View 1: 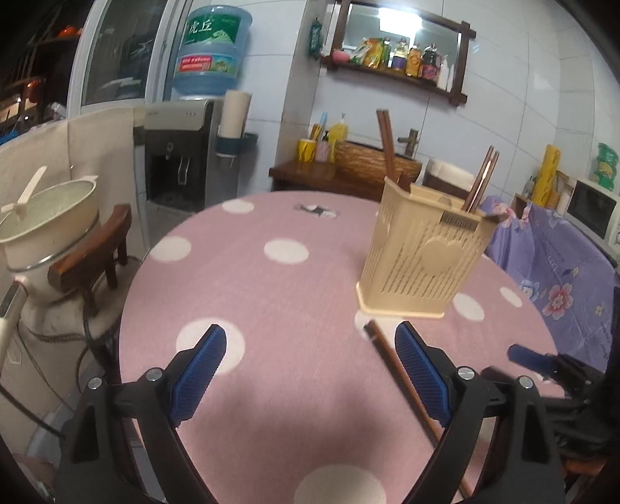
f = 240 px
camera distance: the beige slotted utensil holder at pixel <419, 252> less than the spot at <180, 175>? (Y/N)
Y.

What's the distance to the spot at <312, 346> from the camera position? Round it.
23 centimetres.

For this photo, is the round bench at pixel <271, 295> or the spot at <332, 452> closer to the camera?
The spot at <332, 452>.

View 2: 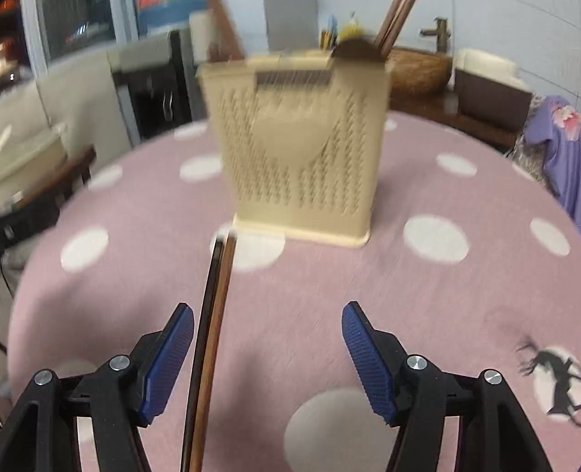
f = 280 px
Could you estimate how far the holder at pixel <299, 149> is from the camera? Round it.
20 centimetres.

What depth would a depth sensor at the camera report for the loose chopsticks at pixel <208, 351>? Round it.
17 centimetres.

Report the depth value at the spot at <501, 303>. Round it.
19 centimetres.

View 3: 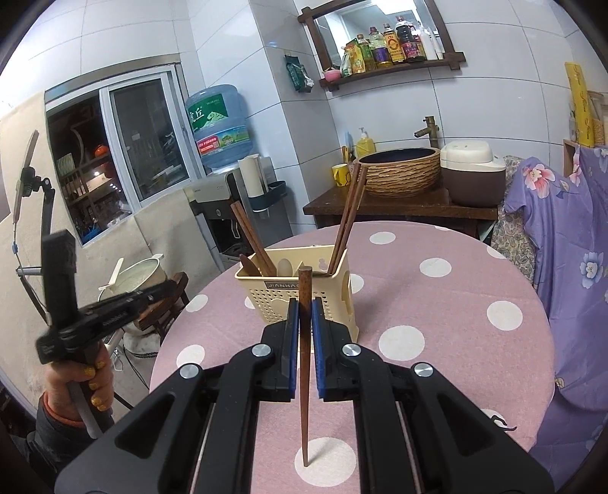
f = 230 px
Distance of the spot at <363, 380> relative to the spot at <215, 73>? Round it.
142 centimetres.

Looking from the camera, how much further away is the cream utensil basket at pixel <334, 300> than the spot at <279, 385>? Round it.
20 centimetres.

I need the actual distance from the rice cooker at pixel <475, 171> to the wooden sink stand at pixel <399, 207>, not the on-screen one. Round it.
30 centimetres.

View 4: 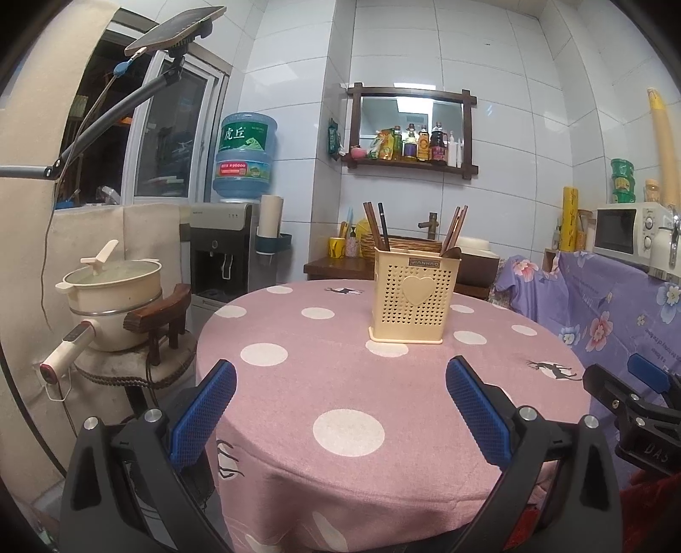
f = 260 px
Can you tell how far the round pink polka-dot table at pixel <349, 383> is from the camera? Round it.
31 centimetres.

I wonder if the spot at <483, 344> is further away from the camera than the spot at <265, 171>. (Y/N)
N.

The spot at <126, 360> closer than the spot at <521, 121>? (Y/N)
Y.

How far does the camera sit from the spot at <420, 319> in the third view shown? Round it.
33 centimetres.

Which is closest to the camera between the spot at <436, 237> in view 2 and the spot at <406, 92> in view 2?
The spot at <436, 237> in view 2.

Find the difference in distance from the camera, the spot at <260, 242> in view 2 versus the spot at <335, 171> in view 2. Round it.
5 centimetres.

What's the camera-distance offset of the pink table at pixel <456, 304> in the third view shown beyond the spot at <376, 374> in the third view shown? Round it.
27 centimetres.

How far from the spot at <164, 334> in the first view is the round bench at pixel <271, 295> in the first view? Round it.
14 centimetres.

